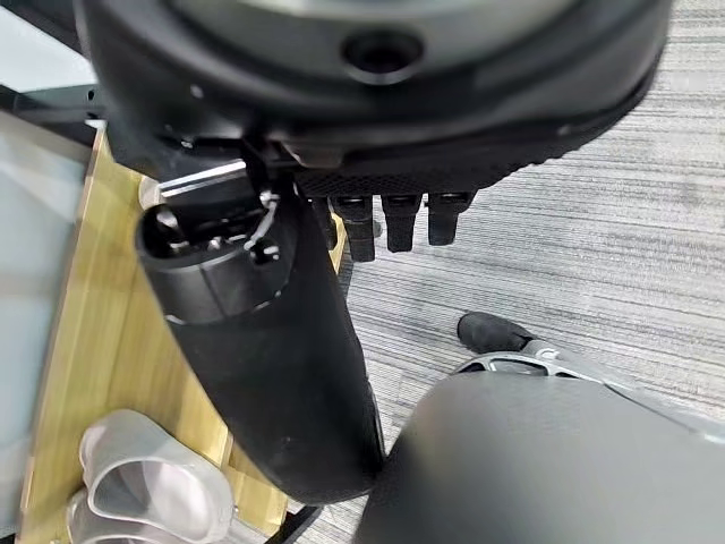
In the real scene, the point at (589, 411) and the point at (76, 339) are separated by 50 centimetres, point to point.
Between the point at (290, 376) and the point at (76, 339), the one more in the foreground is the point at (290, 376).
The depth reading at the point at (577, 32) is 4 centimetres.
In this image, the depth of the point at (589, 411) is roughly 13 centimetres.
